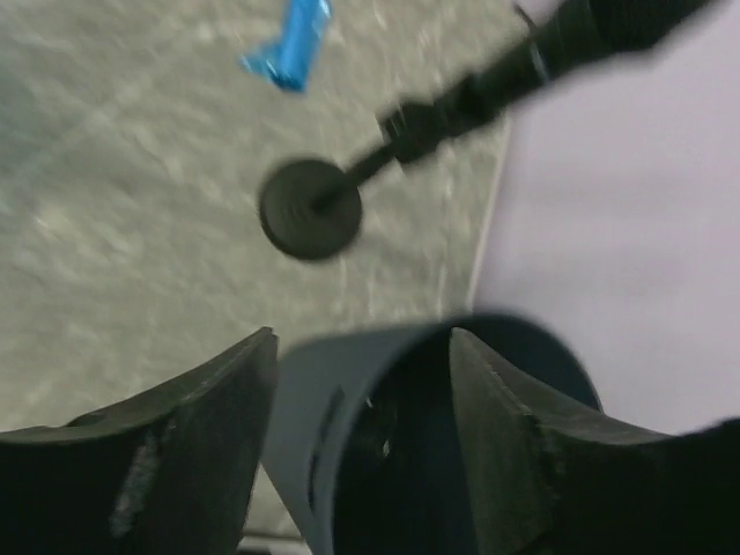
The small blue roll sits 0.40 m from the gripper's fingertips.
